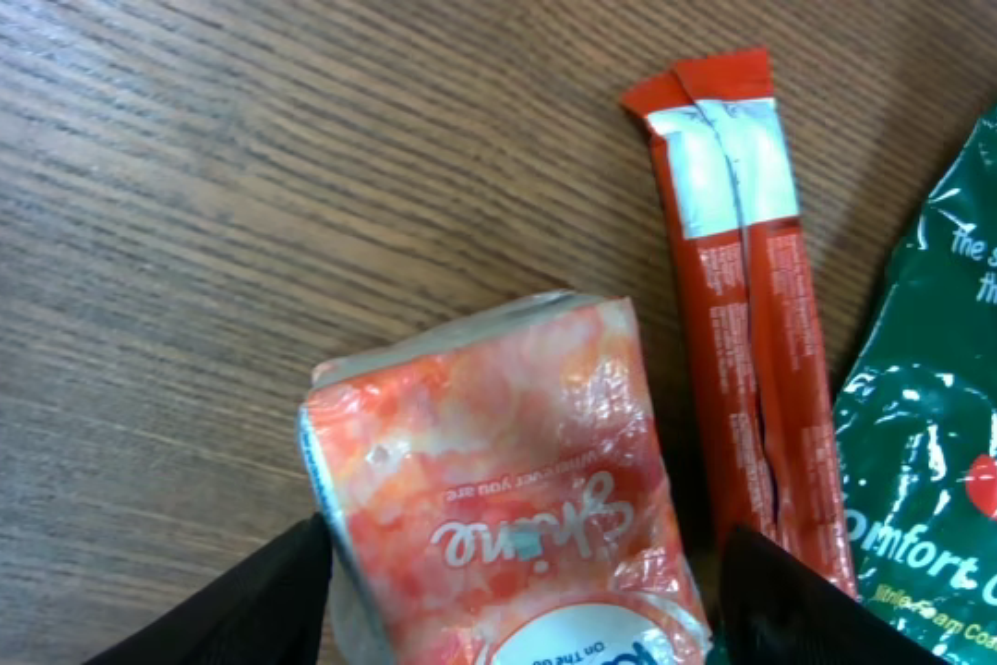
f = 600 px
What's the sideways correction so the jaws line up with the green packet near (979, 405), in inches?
Right 4.0 in.
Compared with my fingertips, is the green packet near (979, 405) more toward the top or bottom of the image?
Top.
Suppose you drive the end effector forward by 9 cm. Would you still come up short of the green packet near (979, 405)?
No.
